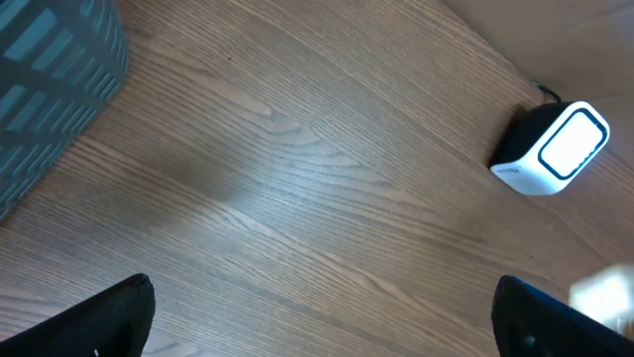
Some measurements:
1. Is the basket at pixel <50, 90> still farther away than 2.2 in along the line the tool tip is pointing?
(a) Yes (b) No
a
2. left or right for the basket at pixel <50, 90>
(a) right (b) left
b
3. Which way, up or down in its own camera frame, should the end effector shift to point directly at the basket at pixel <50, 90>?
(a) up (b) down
a
